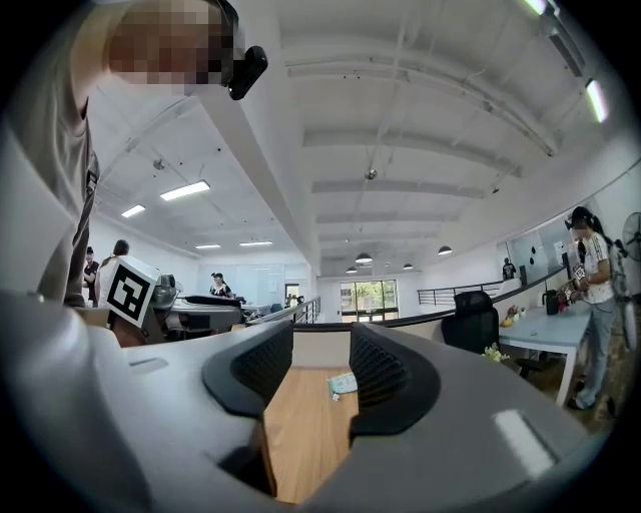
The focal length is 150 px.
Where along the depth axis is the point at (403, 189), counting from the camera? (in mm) Its depth is about 3431 mm.
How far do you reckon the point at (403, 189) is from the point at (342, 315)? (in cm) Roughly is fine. Best guess: 524 cm.
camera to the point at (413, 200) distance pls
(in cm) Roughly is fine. The camera is 400 cm from the point at (413, 200).
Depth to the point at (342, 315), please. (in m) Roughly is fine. It's roughly 6.20 m from the lens.
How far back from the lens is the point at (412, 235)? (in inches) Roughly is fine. 225 in or so.
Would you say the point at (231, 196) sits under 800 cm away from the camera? yes
